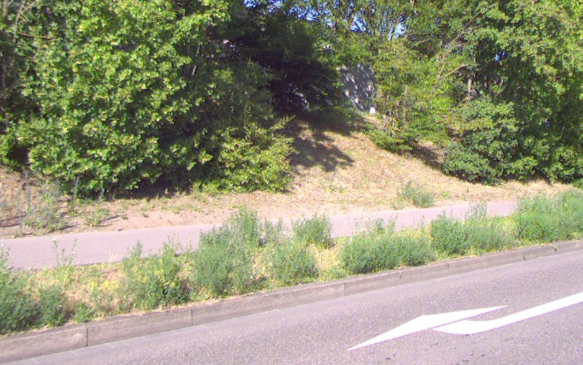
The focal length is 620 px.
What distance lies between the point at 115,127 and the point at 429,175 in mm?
9911

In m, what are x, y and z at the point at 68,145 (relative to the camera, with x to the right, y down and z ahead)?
(-3.89, -0.63, 10.67)

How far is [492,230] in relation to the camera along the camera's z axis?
9.27 m

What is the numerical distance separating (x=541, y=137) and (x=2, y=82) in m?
16.2

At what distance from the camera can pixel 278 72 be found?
16.7 m

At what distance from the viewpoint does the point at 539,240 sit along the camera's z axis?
33.8ft

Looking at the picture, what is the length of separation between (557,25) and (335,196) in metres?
8.32

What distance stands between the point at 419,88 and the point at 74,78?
1242 centimetres

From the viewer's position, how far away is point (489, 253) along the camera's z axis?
9.10m

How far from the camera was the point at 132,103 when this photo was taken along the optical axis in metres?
10.4

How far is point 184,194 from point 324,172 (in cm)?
462

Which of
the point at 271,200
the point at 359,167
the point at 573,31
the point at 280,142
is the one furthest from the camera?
the point at 573,31

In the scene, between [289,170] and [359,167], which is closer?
[289,170]

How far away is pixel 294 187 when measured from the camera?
45.3 ft

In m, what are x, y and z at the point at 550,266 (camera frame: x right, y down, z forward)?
(3.68, 1.15, 8.91)

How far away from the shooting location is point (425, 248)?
8391mm

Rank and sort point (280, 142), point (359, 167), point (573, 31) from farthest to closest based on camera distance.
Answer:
point (573, 31), point (359, 167), point (280, 142)

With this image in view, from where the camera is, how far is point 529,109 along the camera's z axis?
18338 millimetres

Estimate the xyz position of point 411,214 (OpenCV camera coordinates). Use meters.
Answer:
(2.46, 0.62, 12.72)

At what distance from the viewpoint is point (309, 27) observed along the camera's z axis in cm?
1806

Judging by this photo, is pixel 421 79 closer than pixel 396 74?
No

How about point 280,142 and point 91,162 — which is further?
point 280,142

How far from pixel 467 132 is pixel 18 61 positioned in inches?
519
